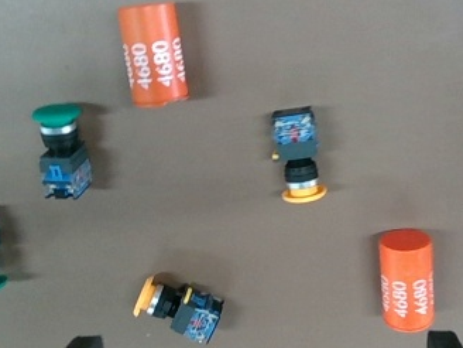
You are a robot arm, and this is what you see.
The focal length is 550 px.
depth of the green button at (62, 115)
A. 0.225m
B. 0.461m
B

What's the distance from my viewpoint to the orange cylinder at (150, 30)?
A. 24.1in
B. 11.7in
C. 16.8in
C

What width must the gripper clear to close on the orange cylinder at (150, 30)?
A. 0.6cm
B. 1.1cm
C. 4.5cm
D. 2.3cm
C

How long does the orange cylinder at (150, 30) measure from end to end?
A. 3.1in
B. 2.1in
A

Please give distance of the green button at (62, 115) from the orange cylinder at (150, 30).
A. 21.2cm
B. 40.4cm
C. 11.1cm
C

